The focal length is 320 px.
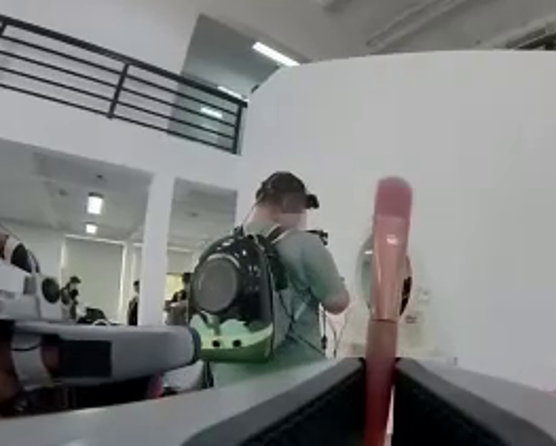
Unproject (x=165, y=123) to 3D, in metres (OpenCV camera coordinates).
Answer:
(-1.392, -1.173, 3.923)

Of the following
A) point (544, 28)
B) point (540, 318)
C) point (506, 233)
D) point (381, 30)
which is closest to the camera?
point (540, 318)

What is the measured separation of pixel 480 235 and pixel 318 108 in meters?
1.882

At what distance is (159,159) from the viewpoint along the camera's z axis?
11.689 ft

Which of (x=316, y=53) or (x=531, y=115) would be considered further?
(x=316, y=53)

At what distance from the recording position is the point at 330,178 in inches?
95.27

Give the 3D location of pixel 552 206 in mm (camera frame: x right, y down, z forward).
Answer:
(1167, -70, 1036)

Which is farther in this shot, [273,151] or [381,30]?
[381,30]

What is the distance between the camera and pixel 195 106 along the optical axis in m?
4.173

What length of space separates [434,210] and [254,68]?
217.58 inches

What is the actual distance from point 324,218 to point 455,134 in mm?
1176

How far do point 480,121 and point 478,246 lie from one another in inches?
26.73

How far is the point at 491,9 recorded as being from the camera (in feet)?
13.557

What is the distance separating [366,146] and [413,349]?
1379 millimetres

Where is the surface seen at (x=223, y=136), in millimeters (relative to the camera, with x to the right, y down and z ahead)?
(-732, -1100, 4190)

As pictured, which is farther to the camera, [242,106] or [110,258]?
[110,258]

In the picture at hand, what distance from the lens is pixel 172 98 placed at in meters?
4.008

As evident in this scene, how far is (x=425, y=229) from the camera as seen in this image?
1.629 metres

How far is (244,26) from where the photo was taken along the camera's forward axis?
4.694 meters

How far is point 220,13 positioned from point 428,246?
471.5 centimetres

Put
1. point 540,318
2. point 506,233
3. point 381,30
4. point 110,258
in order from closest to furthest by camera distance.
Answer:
point 540,318 < point 506,233 < point 381,30 < point 110,258

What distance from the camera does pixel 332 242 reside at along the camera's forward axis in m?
2.298

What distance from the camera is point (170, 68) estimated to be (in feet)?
13.295
